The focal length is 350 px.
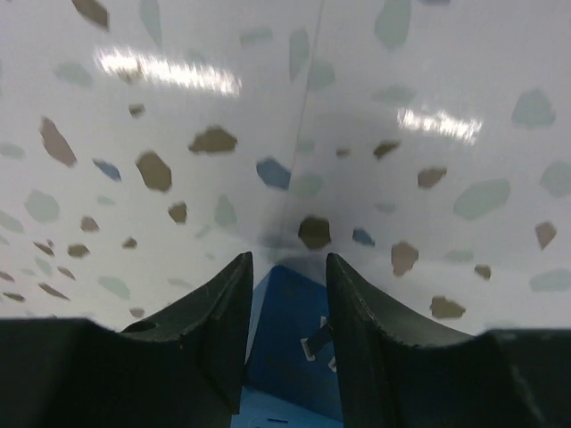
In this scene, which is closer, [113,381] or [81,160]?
[113,381]

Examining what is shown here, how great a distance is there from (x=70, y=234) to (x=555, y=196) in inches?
8.33

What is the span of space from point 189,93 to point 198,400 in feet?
0.316

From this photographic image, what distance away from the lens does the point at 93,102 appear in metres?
0.127

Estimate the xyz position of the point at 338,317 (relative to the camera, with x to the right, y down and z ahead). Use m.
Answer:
(0.015, 0.031, 0.111)

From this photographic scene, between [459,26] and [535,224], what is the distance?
0.082 m

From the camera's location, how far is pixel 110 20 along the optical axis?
109mm

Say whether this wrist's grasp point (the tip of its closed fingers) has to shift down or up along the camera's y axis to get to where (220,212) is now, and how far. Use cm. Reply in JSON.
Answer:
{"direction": "up", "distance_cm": 2.1}

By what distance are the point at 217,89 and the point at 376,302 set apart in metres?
0.085

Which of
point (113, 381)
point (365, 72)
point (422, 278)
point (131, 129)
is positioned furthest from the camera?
point (422, 278)

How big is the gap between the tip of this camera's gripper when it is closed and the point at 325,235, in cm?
1.9

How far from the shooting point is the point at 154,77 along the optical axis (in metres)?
0.119

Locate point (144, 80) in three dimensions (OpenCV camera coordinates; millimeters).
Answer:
(-51, -48, 120)

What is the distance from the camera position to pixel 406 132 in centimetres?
11.9

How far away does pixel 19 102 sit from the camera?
131mm

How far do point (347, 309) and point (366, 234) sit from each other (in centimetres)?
6.0

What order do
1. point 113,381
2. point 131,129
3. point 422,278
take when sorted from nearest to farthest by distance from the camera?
point 113,381
point 131,129
point 422,278

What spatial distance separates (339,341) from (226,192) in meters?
0.074

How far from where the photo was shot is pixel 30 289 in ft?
0.675

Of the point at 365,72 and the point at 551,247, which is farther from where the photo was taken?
the point at 551,247

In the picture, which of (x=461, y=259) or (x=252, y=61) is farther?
(x=461, y=259)

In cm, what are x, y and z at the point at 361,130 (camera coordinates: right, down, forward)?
(2.4, -3.1, 12.1)

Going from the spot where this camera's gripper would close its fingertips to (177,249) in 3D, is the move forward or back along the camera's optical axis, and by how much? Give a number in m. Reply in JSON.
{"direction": "forward", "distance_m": 0.020}

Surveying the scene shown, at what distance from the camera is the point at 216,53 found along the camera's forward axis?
11.1 cm

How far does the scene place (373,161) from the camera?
0.128 meters

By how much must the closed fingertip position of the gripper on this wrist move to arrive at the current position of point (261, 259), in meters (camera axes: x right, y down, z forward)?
(-0.013, 0.001, 0.017)

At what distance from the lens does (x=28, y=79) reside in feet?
0.410
